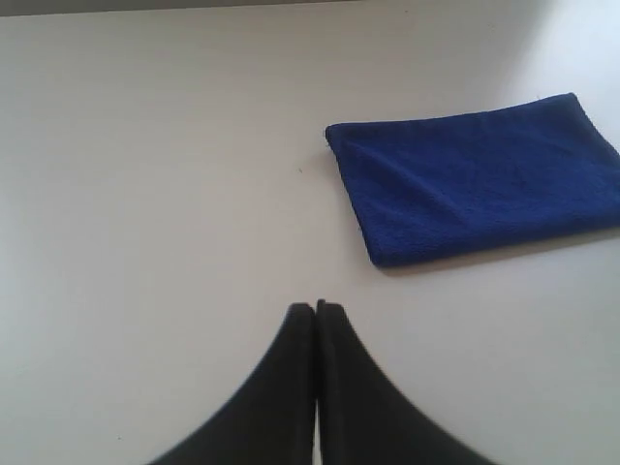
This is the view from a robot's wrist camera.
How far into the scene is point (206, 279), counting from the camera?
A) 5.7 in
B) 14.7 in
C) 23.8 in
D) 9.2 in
B)

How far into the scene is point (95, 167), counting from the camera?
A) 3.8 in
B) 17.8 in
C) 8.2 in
B)

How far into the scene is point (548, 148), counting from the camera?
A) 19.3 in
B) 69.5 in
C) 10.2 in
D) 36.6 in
A)

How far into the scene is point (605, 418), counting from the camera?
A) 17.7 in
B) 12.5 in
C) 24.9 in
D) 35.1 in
B)

